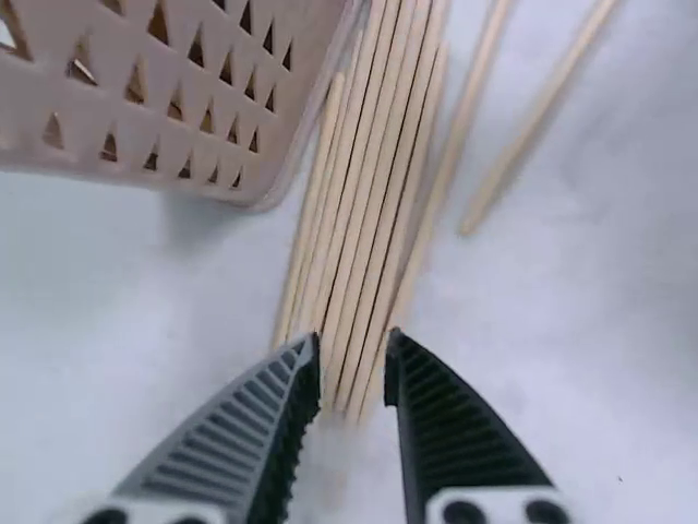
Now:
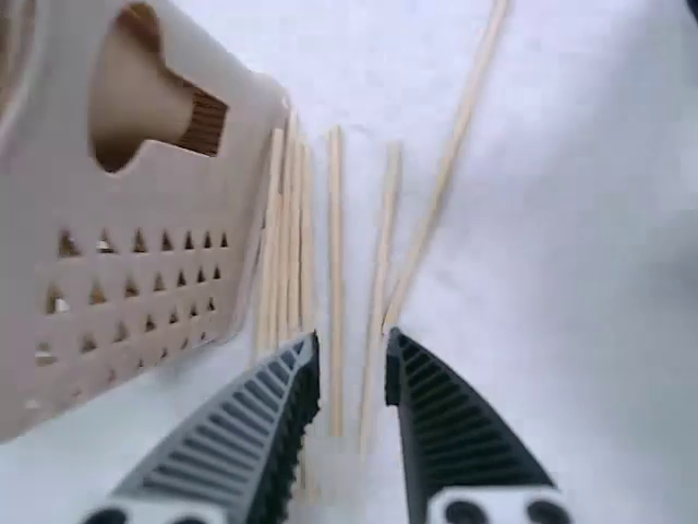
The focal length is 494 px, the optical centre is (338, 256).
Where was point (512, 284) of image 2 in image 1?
[654, 201]
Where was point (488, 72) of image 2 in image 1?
out of view
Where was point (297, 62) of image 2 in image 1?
out of view
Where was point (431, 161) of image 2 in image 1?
[576, 19]
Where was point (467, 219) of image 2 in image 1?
[610, 105]
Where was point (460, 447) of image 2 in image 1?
on the gripper
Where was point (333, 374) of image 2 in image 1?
[383, 284]
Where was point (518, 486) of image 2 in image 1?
on the gripper
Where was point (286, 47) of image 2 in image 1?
out of view
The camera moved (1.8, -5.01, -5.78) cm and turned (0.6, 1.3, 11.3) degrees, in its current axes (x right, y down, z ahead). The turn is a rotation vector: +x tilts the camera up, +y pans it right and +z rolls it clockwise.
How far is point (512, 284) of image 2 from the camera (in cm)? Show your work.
Match in image 1: (654, 201)
Lens distortion: small
Without the rotation = (654, 201) rotated by (-0.6, -1.3, -11.3) degrees = (622, 148)
Disparity in y = 148 - 284 = -136 px
Pixels from centre = 148 - 256 = -108 px
Depth = (focal length * move down - pixels from centre * move ahead) / disparity = (494 * (-5.01) - (-108) * (-5.78)) / (-136) = (-2474.94 - 624.24) / (-136) = -3099.18 / (-136) = 22.8 cm
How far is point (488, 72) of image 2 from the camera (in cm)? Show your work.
Match in image 1: out of view, so can't triangulate
Depth by eye ~ 22.4 cm
